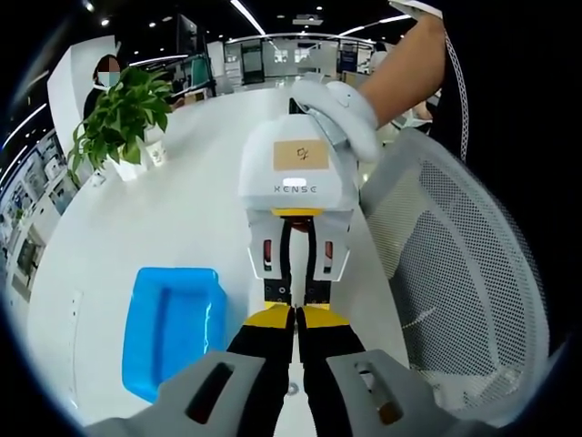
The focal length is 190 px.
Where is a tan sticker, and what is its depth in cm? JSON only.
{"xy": [300, 154], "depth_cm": 8.6}
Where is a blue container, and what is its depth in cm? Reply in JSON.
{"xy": [176, 314], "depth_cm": 19.5}
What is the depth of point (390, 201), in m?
0.296
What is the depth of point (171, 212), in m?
0.330
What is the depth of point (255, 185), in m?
0.089
